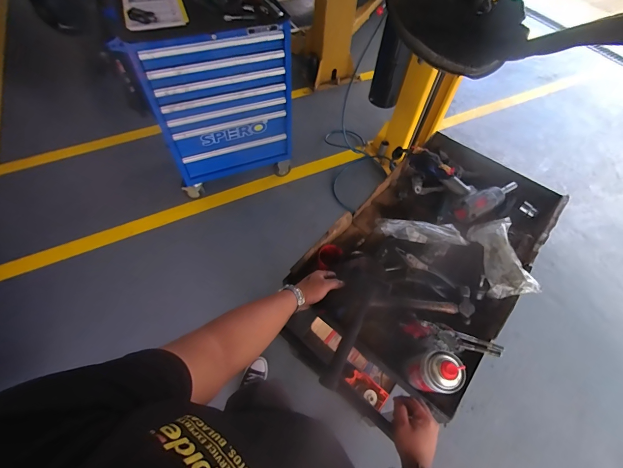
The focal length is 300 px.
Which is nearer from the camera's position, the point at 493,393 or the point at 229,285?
the point at 493,393

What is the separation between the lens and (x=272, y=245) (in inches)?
81.88

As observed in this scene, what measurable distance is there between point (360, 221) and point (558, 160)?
219.5 cm

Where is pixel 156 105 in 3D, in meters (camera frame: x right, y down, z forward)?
(-0.715, -0.593, 1.366)

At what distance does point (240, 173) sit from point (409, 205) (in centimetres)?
128.3

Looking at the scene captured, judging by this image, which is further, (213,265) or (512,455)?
(213,265)

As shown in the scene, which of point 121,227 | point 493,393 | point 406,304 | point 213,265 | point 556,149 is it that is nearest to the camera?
point 406,304

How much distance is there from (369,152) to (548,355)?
64.88 inches

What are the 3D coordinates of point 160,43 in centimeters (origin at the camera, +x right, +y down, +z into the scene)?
(-59.2, -74.4, 116.1)

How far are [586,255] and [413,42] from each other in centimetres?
203.9

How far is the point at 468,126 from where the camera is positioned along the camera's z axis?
2439 mm

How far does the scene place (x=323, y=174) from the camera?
2.038 metres

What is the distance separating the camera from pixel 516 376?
1.378m

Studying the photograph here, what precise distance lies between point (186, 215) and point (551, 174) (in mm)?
2573

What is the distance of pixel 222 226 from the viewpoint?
2001 millimetres

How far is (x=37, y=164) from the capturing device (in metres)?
2.108

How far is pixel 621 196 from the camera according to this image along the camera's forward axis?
2.016 meters

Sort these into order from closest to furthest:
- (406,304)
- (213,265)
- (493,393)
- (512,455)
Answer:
(406,304) < (512,455) < (493,393) < (213,265)

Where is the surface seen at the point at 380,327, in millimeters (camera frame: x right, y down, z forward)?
(166, 226, 719)

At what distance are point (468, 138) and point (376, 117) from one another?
2.696 feet

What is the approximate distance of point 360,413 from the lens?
1226 mm

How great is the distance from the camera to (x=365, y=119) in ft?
7.118
